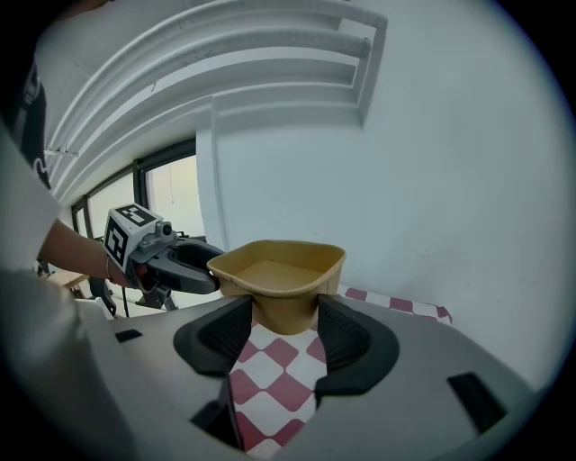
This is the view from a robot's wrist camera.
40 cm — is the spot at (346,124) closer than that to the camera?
no
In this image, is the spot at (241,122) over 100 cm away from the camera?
no
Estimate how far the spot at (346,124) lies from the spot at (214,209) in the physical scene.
The distance is about 97.9 cm.
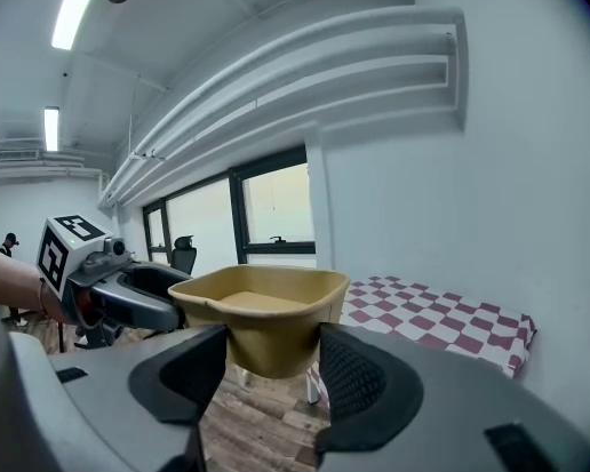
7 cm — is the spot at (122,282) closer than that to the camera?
no
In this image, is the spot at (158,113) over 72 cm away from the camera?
yes
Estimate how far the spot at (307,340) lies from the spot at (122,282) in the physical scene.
The distance is about 18.6 cm.
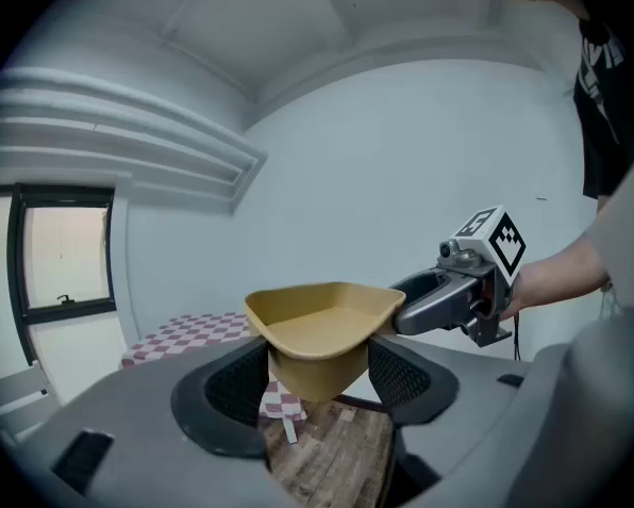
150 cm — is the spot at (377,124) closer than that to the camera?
yes
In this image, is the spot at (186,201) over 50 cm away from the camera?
yes
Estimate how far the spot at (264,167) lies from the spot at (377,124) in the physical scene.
The distance is about 96.4 cm.
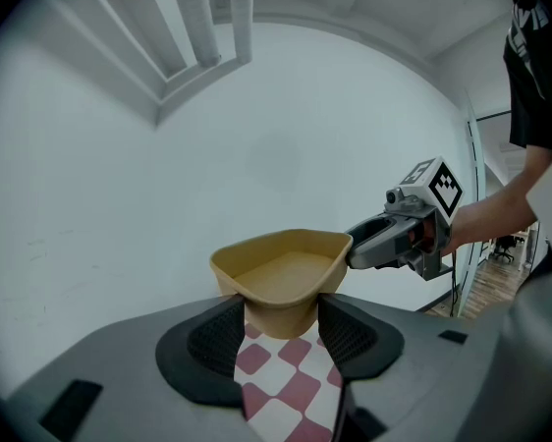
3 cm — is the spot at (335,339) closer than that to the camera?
no
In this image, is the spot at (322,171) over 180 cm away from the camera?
no
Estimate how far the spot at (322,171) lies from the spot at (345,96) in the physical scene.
The distance is about 54.0 cm.
